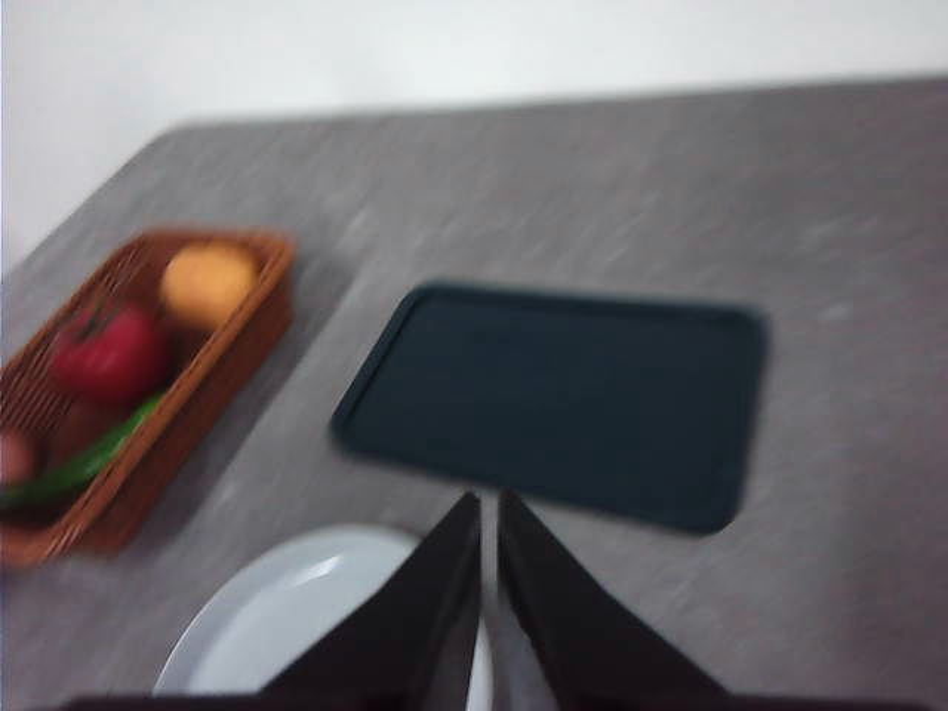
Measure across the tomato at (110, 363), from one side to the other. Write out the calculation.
Real size: about 7.1 cm
Edges: (110, 310), (110, 403)
Size in pixels = 403 - 310 = 93 px
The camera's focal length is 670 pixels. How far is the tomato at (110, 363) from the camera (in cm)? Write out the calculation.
Distance = focal length * real size / size in pixels = 670 * 7.1 / 93 = 51.2 cm
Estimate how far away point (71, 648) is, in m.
0.411
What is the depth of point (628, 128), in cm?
60.9
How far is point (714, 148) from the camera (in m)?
0.553
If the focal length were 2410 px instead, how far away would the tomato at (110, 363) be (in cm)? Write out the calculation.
Distance = focal length * real size / size in pixels = 2410 * 7.1 / 93 = 184.0 cm
